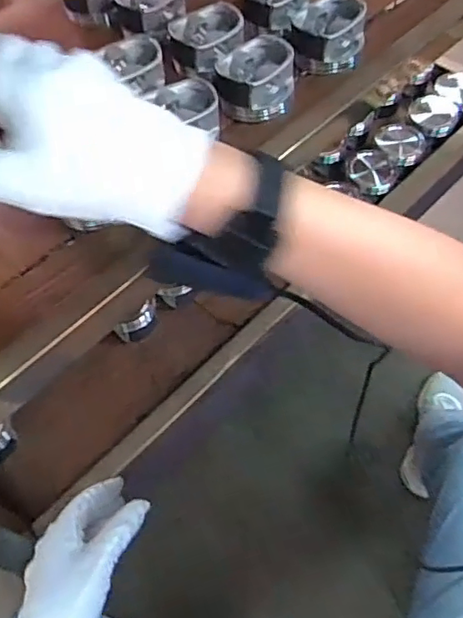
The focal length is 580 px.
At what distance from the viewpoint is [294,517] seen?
112.9cm

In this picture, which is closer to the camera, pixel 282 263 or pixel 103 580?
pixel 282 263

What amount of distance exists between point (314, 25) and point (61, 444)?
57.7 centimetres

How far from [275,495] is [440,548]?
18.14 inches

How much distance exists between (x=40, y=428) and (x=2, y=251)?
1.054 ft

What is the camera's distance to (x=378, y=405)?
116.1cm

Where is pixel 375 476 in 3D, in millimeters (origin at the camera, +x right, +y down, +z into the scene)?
(288, 332, 1187)

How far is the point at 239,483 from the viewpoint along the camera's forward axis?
1162mm

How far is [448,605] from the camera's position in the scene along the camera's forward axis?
2.092ft

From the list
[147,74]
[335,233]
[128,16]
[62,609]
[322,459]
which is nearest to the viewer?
[335,233]

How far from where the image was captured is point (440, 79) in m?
0.950

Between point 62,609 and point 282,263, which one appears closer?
point 282,263

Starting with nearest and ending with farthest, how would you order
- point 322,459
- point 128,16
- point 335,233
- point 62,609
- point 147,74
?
1. point 335,233
2. point 62,609
3. point 147,74
4. point 128,16
5. point 322,459

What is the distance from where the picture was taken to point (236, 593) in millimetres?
1123

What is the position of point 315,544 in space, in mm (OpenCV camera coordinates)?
(156, 435, 1115)

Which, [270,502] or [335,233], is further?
[270,502]

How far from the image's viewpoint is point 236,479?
3.819 feet

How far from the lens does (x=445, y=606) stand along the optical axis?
639 mm

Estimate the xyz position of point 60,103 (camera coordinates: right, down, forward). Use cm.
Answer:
(-7.6, -9.1, 24.7)

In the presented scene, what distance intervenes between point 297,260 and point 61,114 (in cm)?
13.6

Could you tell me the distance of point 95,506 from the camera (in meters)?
0.475

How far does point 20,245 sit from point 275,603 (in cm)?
90.4

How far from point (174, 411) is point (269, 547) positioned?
542 millimetres
